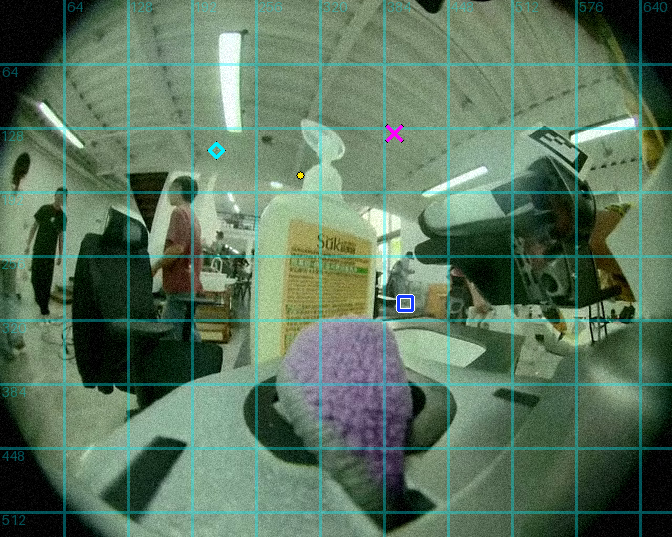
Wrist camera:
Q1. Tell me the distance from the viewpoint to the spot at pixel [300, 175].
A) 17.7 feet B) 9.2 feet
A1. B

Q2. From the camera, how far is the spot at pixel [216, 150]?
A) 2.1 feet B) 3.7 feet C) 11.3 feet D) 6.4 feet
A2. D

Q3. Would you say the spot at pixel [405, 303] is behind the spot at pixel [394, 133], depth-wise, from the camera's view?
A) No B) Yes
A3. B

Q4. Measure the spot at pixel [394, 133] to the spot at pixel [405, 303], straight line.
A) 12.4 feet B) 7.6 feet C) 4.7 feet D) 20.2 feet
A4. A

